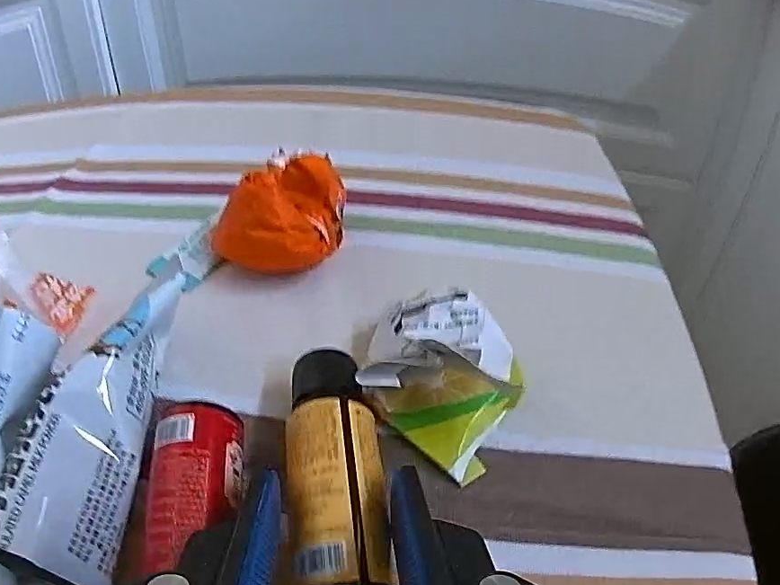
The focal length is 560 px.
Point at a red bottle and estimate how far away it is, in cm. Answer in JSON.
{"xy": [189, 476], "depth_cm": 12.3}
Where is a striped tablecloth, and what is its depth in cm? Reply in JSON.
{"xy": [513, 198], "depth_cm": 23.4}
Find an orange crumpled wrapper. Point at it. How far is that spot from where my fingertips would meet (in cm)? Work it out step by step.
Where the fingertips would meet: at (341, 499), depth ≈ 12.9 cm
Orange crumpled wrapper: at (284, 217), depth ≈ 17.8 cm
Forward = object depth − fingertip depth = 17.8 − 12.9 = 4.9 cm
Right of the fingertips ≈ -1.8 cm
Down from the fingertips ≈ -7.9 cm
Straight-line distance = √(forward² + right² + down²) = √(4.9² + (-1.8)² + (-7.9)²) = 9.5 cm
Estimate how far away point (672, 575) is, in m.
0.118
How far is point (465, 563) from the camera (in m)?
0.087
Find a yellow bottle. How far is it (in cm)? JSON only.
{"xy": [334, 441], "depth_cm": 12.8}
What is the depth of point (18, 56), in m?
0.557
